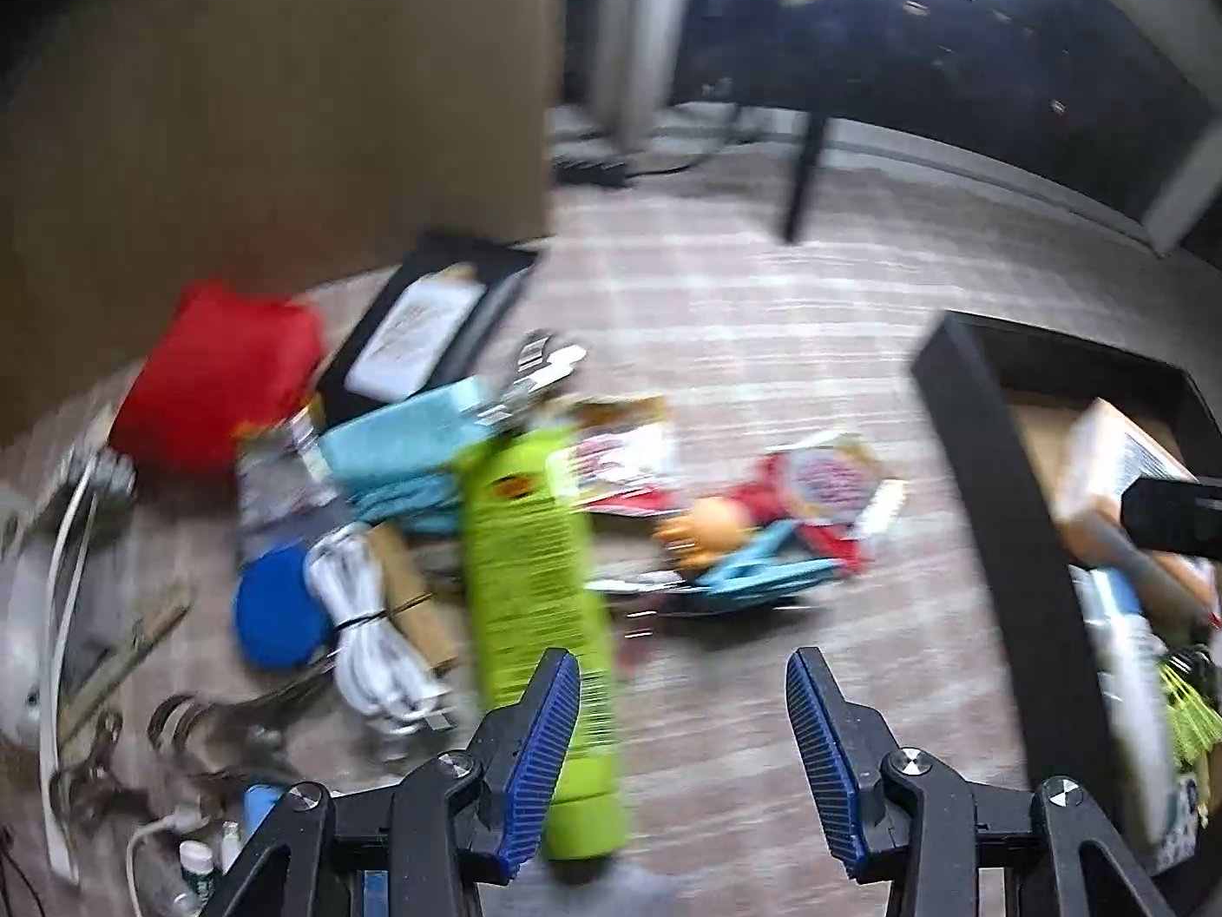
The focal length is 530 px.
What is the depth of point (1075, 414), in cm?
27.9
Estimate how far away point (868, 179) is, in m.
0.355
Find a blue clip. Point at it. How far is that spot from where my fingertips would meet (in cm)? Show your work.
Where the fingertips would meet: at (683, 662), depth ≈ 13.1 cm
Blue clip: at (749, 580), depth ≈ 18.0 cm
Forward = object depth − fingertip depth = 18.0 − 13.1 = 4.9 cm
Right of the fingertips ≈ 2.2 cm
Down from the fingertips ≈ -1.5 cm
Total distance = √(forward² + right² + down²) = √(4.9² + 2.2² + (-1.5)²) = 5.6 cm
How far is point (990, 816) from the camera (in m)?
0.067
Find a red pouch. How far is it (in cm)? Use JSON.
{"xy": [262, 360], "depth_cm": 17.1}
